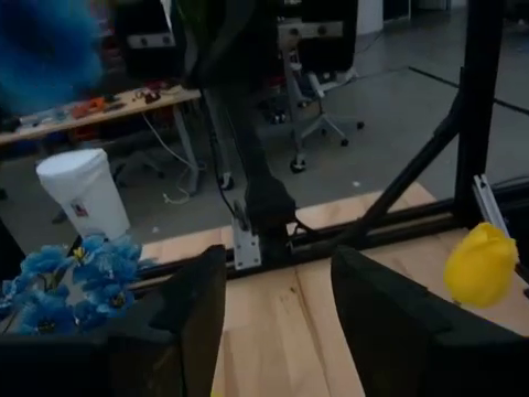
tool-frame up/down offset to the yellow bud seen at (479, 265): Down by 0.043 m.
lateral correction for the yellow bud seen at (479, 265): Right.
